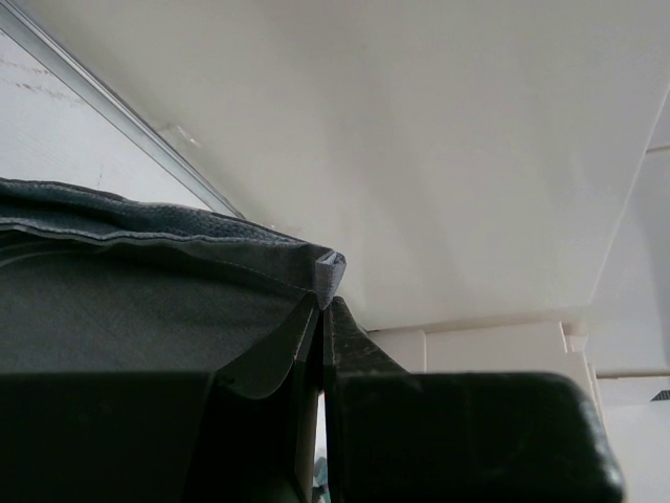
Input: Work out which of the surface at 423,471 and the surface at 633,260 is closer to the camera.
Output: the surface at 423,471
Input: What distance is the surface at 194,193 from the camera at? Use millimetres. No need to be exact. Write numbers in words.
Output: five hundred fifty-two millimetres
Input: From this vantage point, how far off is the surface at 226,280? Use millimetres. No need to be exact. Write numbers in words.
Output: one hundred seventy-four millimetres
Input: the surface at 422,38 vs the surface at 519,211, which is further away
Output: the surface at 519,211
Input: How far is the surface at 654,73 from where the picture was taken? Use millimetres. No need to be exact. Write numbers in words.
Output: four hundred twelve millimetres
